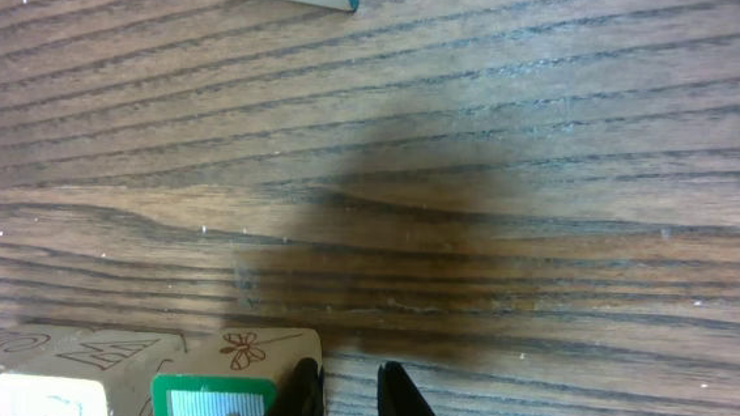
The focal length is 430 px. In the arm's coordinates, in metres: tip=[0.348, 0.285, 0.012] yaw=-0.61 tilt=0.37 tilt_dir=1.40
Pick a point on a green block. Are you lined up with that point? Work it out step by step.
Green block: at (215, 414)
Spot straight below the gripper: (372, 351)
Error right in the image ≈ -0.027 m
Error up in the image ≈ -0.002 m
Image right, in the arm's axes = (cos(yaw), sin(yaw)) = (cos(-0.61), sin(-0.61)) = (0.820, -0.573)
Image up, in the arm's axes = (-sin(yaw), cos(yaw)) = (0.573, 0.820)
Move = error right · image right + error up · image up = -0.027 · (0.820, -0.573) + (-0.002) · (0.573, 0.820) = (-0.023, 0.014) m
Goal = tip + move = (0.348, 0.285) + (-0.023, 0.014) = (0.325, 0.299) m
Length of the move = √((-0.023)² + 0.014²) = 0.027 m
Lined up (within 0.02 m)? 0.027 ≥ 0.02, so no
